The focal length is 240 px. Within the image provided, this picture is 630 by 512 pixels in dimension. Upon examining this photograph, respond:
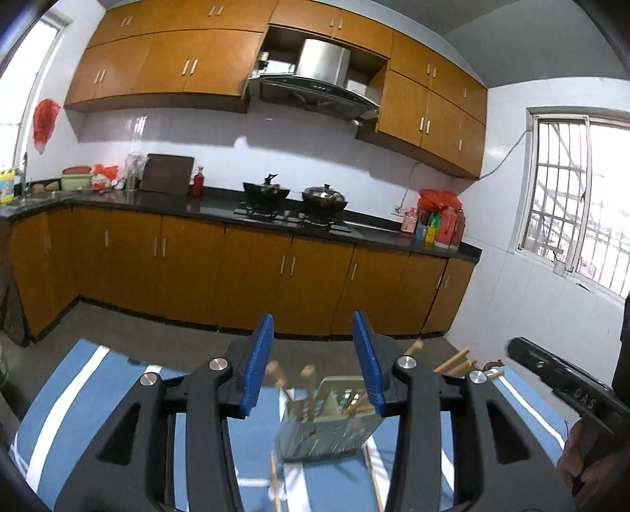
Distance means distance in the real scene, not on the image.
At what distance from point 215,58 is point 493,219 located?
238.9cm

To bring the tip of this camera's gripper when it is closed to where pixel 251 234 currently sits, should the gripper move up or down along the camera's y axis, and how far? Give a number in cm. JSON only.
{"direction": "up", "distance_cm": 15.1}

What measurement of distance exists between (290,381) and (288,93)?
1.772m

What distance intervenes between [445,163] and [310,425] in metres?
2.123

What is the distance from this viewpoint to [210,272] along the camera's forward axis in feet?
4.297

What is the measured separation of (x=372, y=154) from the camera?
1.874 m

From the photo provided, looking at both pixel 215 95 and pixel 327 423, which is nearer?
pixel 327 423

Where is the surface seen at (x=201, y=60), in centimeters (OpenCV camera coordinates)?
(-72.5, -125.3, 105.8)

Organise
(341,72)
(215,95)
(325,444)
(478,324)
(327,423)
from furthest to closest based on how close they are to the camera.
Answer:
(478,324)
(341,72)
(215,95)
(325,444)
(327,423)

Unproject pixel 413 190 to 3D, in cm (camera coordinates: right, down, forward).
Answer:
(90.8, -59.2, 204.8)

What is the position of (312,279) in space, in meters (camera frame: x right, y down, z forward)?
(-0.014, 0.147, 1.463)

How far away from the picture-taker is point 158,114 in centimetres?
139.5

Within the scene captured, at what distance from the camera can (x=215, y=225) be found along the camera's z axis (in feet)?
4.067

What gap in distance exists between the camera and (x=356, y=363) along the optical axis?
1.462 metres

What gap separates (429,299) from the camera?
1.727 meters

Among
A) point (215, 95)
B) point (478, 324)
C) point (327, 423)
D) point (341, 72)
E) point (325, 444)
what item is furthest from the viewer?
point (478, 324)

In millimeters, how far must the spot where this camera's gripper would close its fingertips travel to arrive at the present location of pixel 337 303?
1459

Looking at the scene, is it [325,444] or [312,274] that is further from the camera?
[312,274]

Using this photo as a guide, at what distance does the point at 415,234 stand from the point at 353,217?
58.5 cm

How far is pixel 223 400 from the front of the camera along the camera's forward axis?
63 mm

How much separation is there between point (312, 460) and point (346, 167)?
6.263 ft

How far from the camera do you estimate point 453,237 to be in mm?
1871

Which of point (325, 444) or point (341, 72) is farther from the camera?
point (341, 72)

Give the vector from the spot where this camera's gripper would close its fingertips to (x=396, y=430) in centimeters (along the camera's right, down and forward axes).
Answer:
(15.5, 29.4, 22.0)

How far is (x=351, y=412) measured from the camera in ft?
0.788

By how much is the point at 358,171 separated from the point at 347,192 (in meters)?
0.206

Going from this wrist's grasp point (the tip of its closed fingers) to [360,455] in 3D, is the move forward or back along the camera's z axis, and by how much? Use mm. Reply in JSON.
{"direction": "forward", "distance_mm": 163}
